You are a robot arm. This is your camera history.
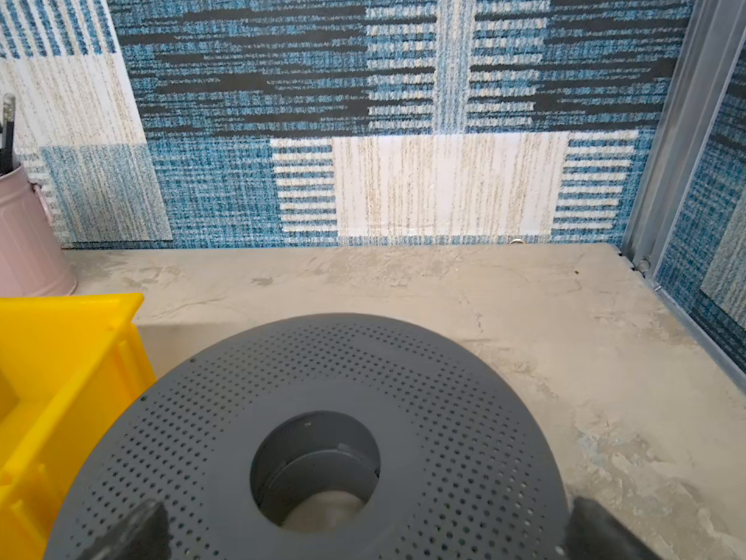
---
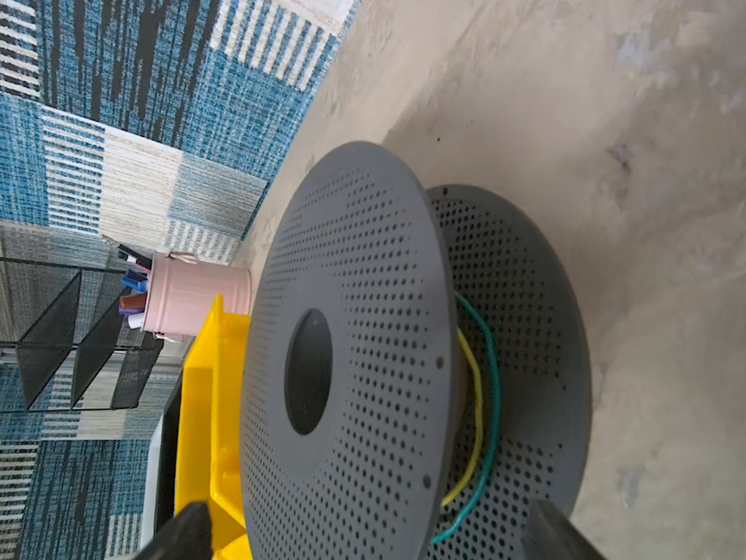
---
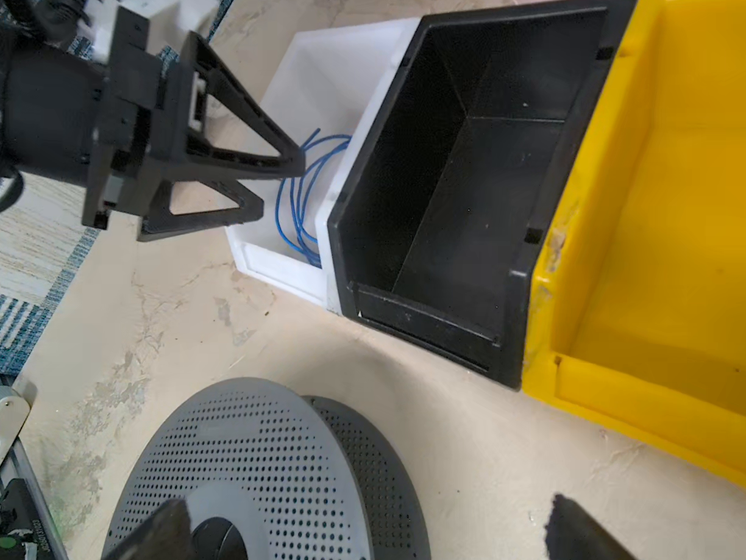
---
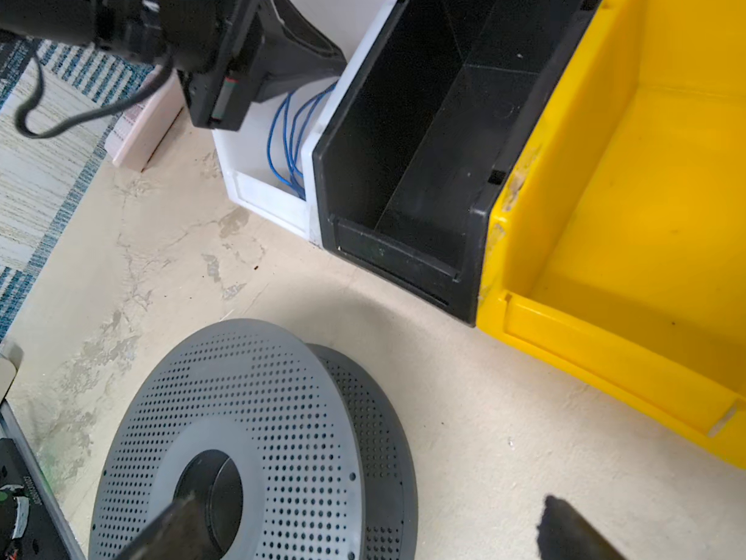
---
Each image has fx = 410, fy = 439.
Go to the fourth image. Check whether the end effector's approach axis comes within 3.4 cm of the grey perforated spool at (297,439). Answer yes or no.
No.

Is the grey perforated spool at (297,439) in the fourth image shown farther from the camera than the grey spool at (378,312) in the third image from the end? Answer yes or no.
Yes.

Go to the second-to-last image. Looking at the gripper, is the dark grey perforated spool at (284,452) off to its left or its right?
Left.

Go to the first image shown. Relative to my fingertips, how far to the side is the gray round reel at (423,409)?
Right 2.9 cm.

